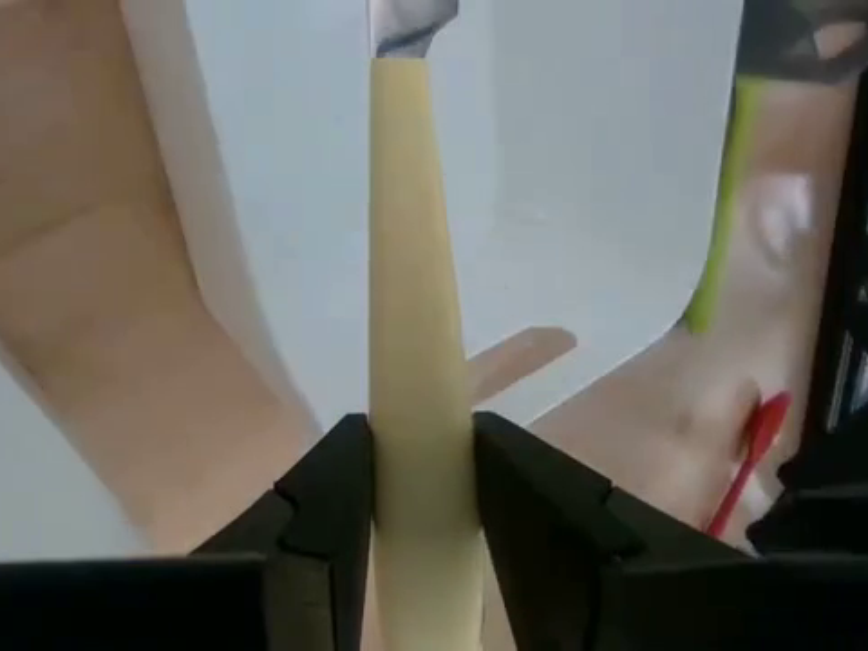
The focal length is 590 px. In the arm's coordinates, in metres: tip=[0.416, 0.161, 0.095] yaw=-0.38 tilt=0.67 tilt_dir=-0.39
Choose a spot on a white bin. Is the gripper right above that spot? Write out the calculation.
White bin: at (575, 163)
Where the gripper would land: (340, 386)
Error right in the image ~ 0.113 m
Error up in the image ~ 0.040 m
Image right, in the arm's axes = (cos(yaw), sin(yaw)) = (cos(-0.38), sin(-0.38)) = (0.929, -0.371)
Image up, in the arm's axes = (-sin(yaw), cos(yaw)) = (0.371, 0.929)
Move = error right * image right + error up * image up = 0.113 * (0.929, -0.371) + 0.040 * (0.371, 0.929) = (0.120, -0.005) m
Goal = tip + move = (0.416, 0.161) + (0.120, -0.005) = (0.536, 0.156) m
Length of the move = sqrt(0.120**2 + (-0.005)**2) = 0.120 m
Lined up (within 0.02 m)? 0.120 >= 0.02, so no
